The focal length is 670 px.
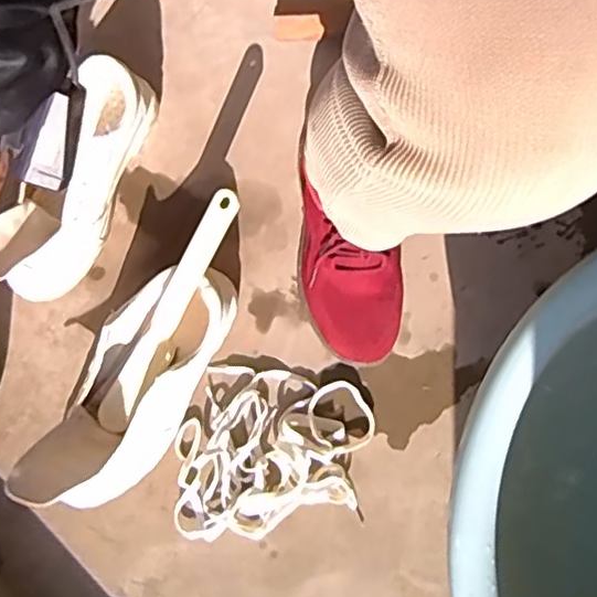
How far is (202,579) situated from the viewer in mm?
644

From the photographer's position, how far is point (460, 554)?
39.6 cm

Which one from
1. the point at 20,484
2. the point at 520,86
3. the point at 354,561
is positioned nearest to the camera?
the point at 520,86

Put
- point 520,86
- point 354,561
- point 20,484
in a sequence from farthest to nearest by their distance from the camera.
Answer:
point 354,561
point 20,484
point 520,86

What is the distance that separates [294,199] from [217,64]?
0.174m

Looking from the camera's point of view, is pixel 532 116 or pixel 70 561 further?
pixel 70 561

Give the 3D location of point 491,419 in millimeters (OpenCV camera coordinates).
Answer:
(115, 72, 403)

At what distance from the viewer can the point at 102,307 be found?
0.684 m

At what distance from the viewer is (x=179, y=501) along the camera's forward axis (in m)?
0.640

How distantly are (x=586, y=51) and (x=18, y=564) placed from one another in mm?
645

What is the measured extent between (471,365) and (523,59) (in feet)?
1.557

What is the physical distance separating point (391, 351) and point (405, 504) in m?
0.144

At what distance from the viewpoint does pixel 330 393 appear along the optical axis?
65.5 centimetres

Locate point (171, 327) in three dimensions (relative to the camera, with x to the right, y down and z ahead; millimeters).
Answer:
(-112, 25, 599)

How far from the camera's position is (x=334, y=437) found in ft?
2.103

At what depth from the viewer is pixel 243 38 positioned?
72.0cm

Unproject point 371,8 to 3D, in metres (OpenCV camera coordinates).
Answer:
(0.029, -0.114, 0.259)

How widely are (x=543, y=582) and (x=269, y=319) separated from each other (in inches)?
13.06

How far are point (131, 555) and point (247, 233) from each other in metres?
0.328

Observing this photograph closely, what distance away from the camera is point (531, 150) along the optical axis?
226mm

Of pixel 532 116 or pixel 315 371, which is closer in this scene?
pixel 532 116

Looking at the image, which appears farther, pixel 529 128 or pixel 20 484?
pixel 20 484

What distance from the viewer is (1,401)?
671 mm
